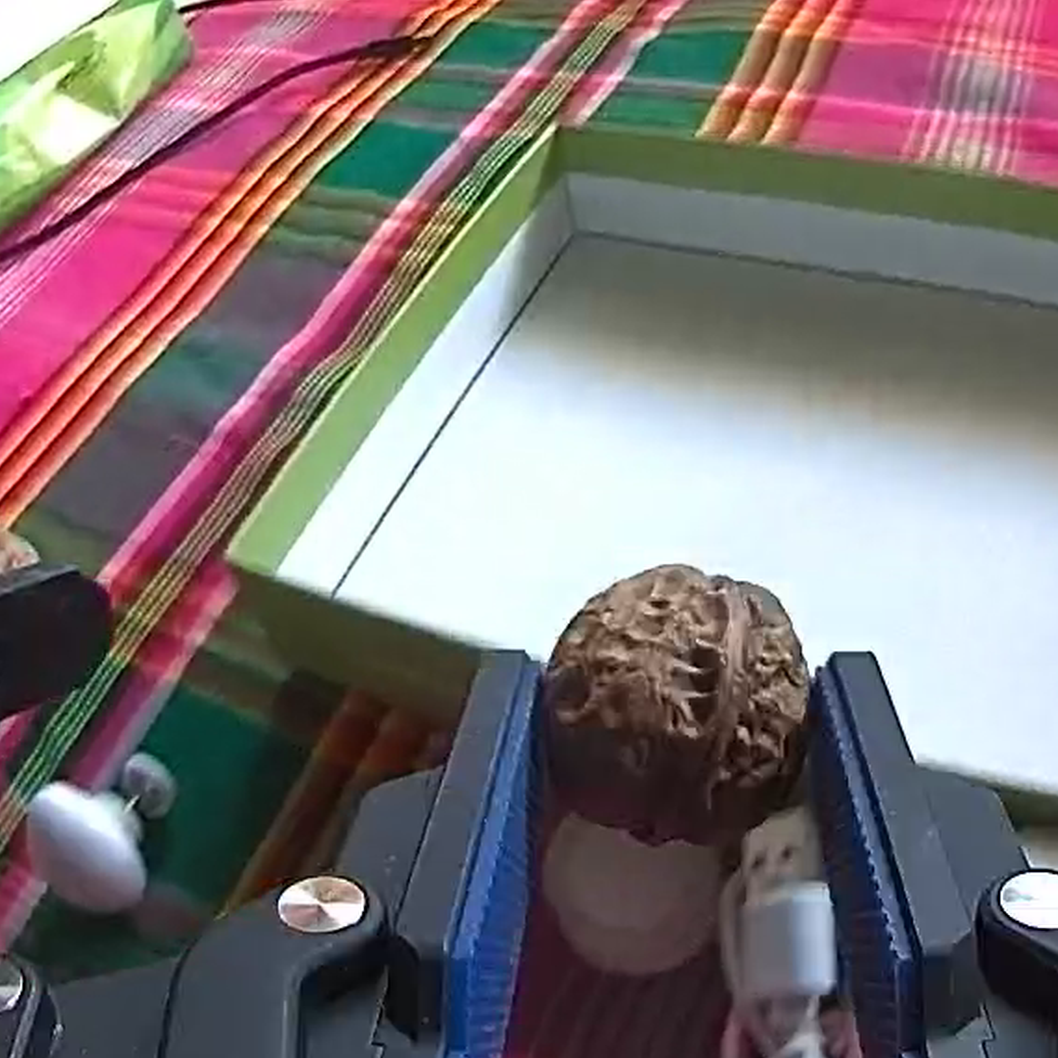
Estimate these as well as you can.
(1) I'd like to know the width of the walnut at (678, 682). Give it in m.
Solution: roughly 0.026 m
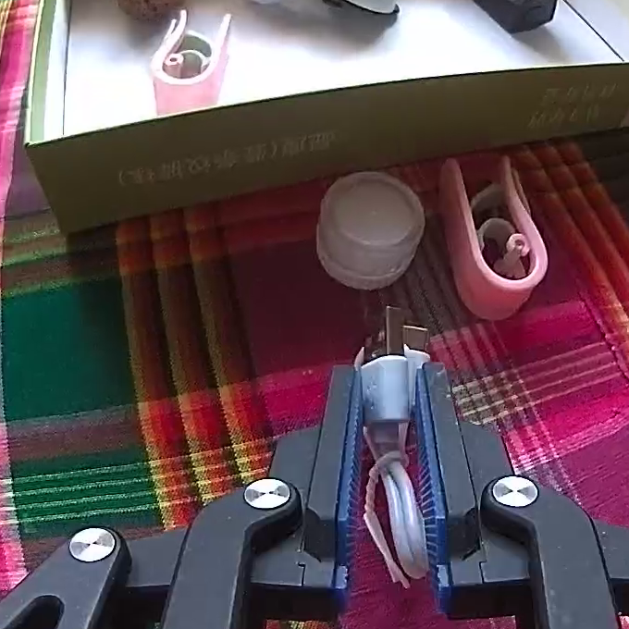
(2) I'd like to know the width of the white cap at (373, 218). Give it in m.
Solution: roughly 0.026 m
